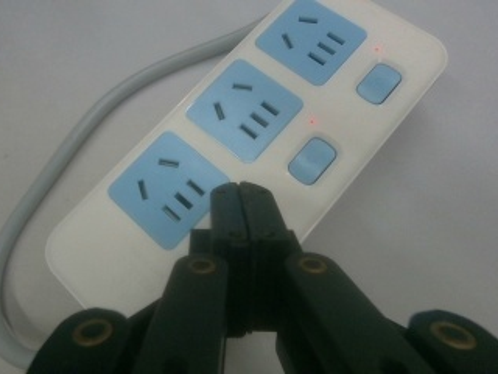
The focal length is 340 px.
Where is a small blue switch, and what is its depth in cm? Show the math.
Location: (382, 81)
Edge pixels: (368, 73), (389, 94)
Size in pixels = sqrt((389 - 368)^2 + (94 - 73)^2) = 30 px
True size ≈ 1.1 cm
Distance = focal length * true size / size in pixels = 340 * 1.1 / 30 = 12.5 cm
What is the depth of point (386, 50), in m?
0.13
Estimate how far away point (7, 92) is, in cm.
17.8
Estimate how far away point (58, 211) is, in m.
0.16
